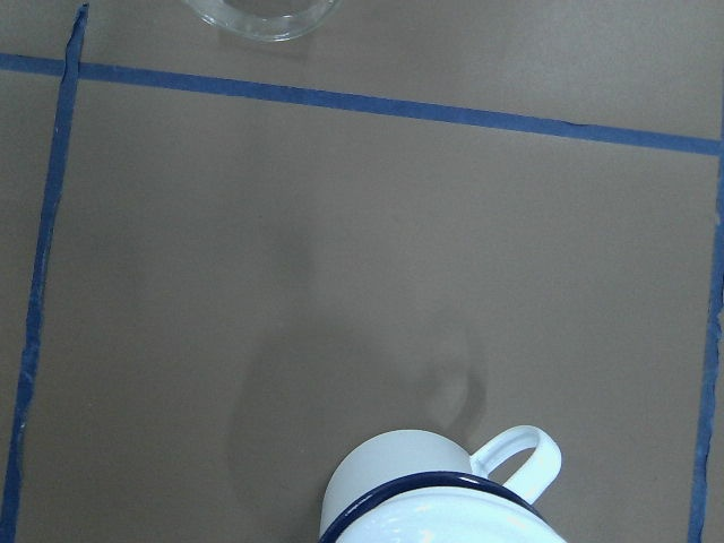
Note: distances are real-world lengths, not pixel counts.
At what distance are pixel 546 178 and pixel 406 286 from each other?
0.099 metres

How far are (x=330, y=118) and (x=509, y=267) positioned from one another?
0.128 m

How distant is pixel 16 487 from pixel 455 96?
12.45 inches

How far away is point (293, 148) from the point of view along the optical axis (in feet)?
0.932

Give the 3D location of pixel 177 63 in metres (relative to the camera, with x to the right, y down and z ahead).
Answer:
(-0.099, -0.112, 0.280)

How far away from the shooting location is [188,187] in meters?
0.282

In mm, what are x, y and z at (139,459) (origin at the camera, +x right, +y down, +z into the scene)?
(-120, 101, 283)

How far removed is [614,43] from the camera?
29.3cm

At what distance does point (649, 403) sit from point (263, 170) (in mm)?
253

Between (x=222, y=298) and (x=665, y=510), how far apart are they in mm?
278

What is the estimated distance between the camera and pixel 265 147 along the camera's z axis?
0.283 metres

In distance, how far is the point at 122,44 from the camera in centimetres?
27.8

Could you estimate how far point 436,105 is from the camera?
0.288 meters

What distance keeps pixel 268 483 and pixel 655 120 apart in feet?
0.968

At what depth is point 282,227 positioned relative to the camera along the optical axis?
0.934ft

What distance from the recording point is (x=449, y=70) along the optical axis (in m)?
0.288

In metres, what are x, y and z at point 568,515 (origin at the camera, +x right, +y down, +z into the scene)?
(0.117, 0.137, 0.296)

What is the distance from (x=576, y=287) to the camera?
294 mm
